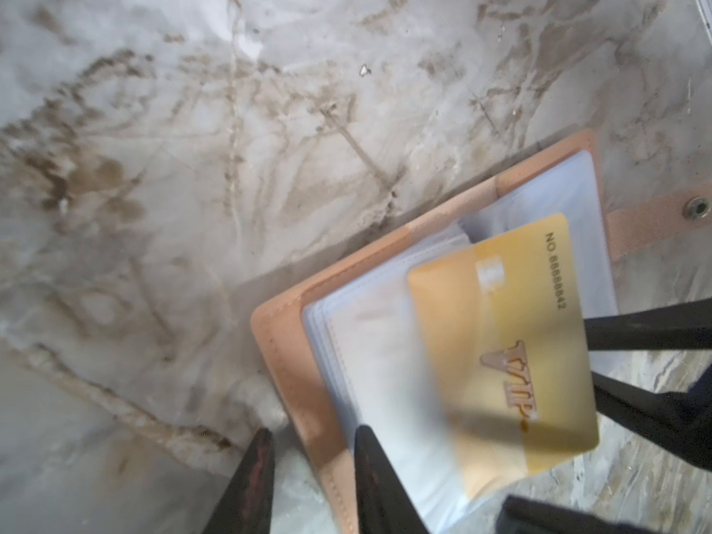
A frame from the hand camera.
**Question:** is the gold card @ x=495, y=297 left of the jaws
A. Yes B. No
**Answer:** B.

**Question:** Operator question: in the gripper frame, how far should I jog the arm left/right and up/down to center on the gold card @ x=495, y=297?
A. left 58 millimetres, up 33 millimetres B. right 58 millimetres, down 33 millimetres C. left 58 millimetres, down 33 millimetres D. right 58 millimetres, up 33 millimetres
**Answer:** D.

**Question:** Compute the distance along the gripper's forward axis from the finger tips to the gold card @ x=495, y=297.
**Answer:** 24 millimetres

